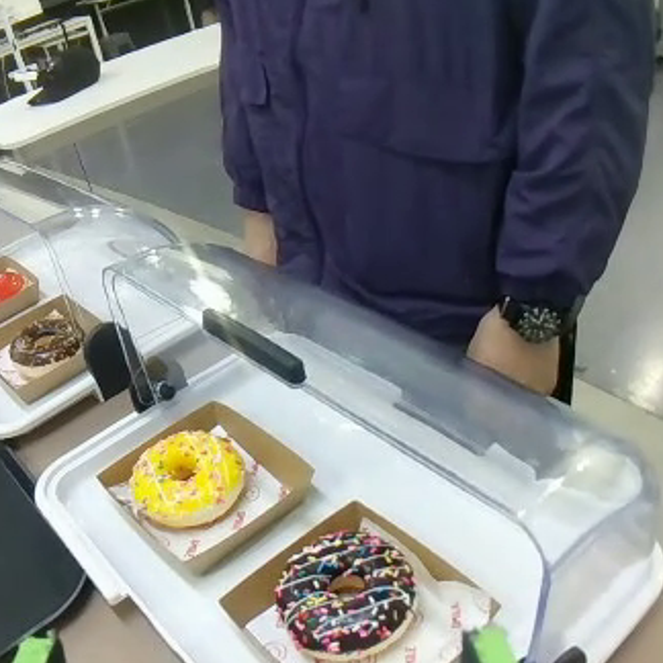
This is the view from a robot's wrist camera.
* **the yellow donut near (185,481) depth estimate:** 59.0 centimeters
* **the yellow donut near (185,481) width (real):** 9.2 centimeters
